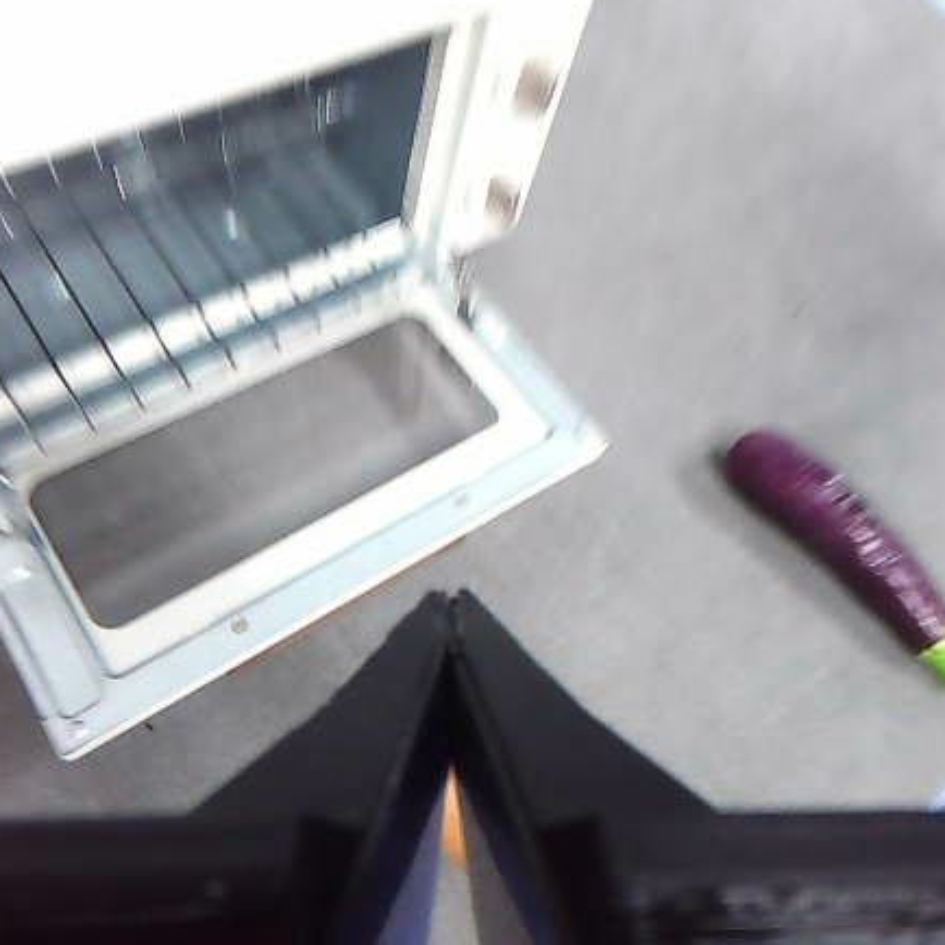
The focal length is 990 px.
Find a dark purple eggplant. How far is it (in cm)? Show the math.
Pixel: (802, 493)
Endpoints: (841, 576), (887, 527)
Span in the image = sqrt((887 - 841)^2 + (576 - 527)^2) = 67 px
Actual span ≈ 3.5 cm
Depth = focal length * actual span / span in the image = 990 * 3.5 / 67 = 51.7 cm
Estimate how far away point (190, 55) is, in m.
0.376
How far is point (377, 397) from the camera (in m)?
0.554
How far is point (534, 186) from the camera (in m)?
0.652
